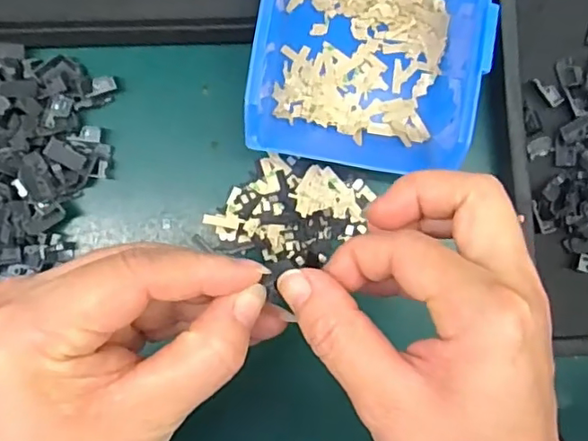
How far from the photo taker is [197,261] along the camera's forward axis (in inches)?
7.31

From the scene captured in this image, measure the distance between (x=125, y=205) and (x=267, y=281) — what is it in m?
0.195

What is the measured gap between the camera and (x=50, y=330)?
0.169m

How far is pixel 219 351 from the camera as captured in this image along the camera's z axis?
0.184 meters

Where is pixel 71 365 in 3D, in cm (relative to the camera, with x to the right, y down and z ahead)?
(-6.3, 4.1, 17.3)

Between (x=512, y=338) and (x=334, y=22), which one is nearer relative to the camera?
(x=512, y=338)

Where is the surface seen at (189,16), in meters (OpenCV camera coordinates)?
(-0.060, -0.121, 0.344)

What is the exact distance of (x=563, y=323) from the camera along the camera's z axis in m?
0.356

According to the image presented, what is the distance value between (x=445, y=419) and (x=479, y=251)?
2.20 inches

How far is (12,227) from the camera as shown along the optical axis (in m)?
0.343

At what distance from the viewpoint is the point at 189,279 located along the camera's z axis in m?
0.182

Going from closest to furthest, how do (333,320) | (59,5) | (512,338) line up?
(512,338), (333,320), (59,5)

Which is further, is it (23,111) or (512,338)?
(23,111)

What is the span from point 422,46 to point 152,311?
0.249m

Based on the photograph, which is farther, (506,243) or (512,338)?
(506,243)

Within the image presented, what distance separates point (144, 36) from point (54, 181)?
10.0 cm

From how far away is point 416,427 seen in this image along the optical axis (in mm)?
172

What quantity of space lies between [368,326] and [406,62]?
8.90 inches

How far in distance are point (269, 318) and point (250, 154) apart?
0.561 ft

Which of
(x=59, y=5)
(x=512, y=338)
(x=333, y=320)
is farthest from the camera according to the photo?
(x=59, y=5)

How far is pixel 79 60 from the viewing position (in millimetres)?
368

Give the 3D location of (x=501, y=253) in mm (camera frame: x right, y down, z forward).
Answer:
(70, 11, 187)

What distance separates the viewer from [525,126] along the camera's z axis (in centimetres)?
34.5
